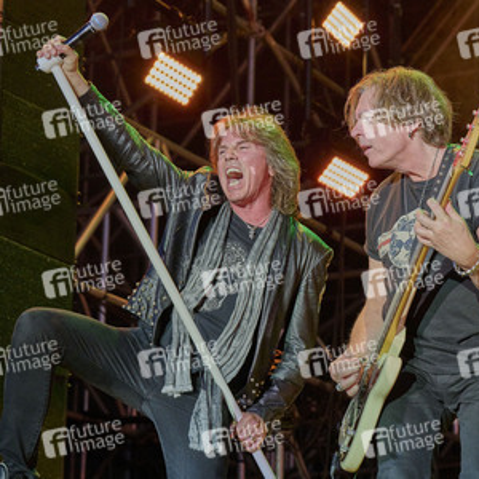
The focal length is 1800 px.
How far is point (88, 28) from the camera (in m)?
5.024
